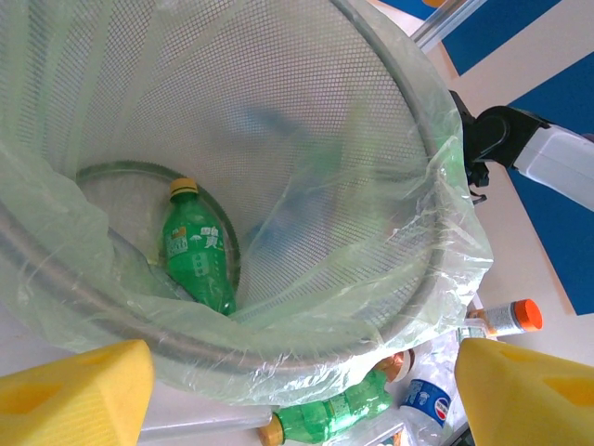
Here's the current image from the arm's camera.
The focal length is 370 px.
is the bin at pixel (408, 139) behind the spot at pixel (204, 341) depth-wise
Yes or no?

Yes.

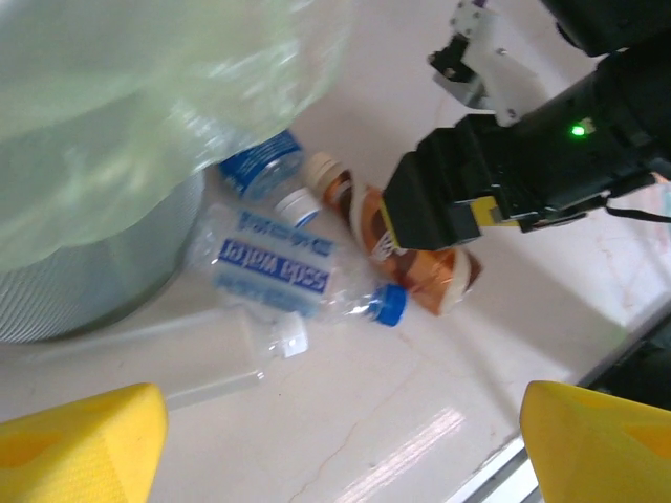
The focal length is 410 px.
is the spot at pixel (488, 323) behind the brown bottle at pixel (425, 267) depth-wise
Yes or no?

Yes.

